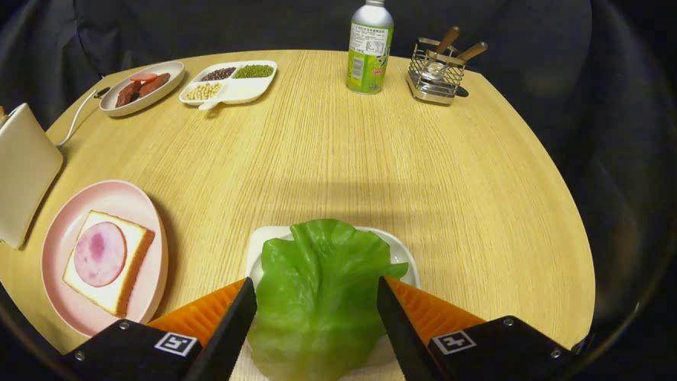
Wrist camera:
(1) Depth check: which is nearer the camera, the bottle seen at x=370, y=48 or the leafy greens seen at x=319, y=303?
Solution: the leafy greens
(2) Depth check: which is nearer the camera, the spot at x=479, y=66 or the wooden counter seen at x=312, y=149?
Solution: the wooden counter seen at x=312, y=149
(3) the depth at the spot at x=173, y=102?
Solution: 34.6 centimeters
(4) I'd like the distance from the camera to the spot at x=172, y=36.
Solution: 51.0 centimeters
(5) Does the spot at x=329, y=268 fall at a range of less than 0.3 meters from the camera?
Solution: yes
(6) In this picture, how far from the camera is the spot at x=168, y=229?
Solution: 21.0 centimeters
